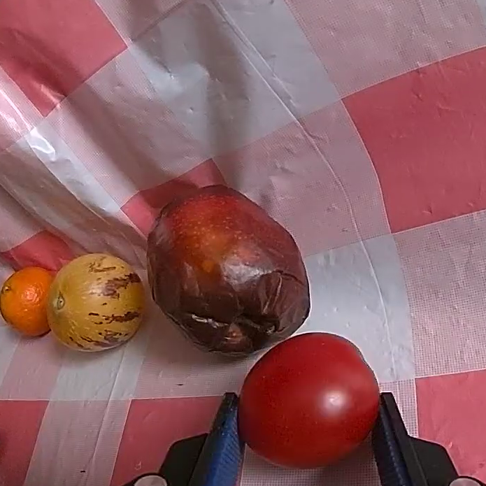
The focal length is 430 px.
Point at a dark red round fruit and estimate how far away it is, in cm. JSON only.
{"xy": [311, 393], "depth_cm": 10.6}
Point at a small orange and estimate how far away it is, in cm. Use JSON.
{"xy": [24, 292], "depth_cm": 19.9}
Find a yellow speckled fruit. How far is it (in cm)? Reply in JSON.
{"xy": [94, 308], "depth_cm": 16.2}
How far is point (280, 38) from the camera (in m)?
0.120
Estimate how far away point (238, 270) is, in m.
0.128
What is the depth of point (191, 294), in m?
0.128
